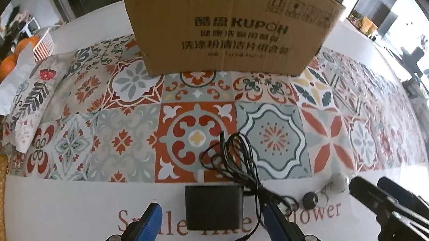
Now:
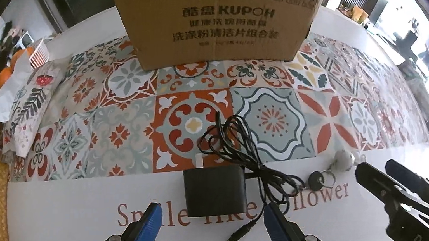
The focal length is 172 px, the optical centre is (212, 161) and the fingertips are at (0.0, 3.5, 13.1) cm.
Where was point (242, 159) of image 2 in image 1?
[241, 177]
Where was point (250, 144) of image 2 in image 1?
[251, 163]
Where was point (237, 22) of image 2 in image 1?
[249, 35]
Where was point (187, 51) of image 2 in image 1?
[195, 59]
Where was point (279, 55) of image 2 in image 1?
[287, 70]
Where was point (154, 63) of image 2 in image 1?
[160, 69]
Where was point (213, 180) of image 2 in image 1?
[213, 196]
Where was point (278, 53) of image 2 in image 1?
[287, 68]
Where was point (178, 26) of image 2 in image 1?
[189, 35]
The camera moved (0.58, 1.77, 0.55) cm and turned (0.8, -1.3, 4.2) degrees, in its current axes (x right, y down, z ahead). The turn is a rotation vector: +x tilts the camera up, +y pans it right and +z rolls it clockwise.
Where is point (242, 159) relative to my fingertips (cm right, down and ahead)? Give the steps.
Match in image 1: (241, 177)
Lens distortion: small
Without the rotation = (241, 177) rotated by (-0.8, 1.3, -4.2) degrees = (246, 177)
Parallax in y = 177 − 159 = 18 px
Pixels from centre = 177 − 161 = 16 px
Depth = (focal length × move down − pixels from centre × move ahead) / parallax = (172 × 1.77 − 16 × 0.55) / 18 = (304.44 − 8.8) / 18 = 295.64 / 18 = 16.4 cm
Right of the camera = (x − centre x) × depth / focal length = (242 − 212) × 16.4 / 172 = 2.9 cm
Down from the camera = (y − centre y) × depth / focal length = (159 − 161) × 16.4 / 172 = -0.2 cm
Offset = (right, down, depth) − fingertips = (2.9, -0.2, 16.4) − (0.0, 3.5, 13.1) = (2.9, -3.7, 3.3) cm
If I closed now, would that point be between the fingertips? no
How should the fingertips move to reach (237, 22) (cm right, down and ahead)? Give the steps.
Match in image 1: (249, 35)
Lens distortion: too large to triangulate
Estimated depth ≈ 15.0 cm
Right of the camera ≈ 2.8 cm
Down from the camera ≈ -16.1 cm
Offset = (right, down, depth) − fingertips = (2.8, -16.1, 15.0) − (0.0, 3.5, 13.1) = (2.8, -19.6, 1.9) cm
If I closed now, would that point be between the fingertips? no
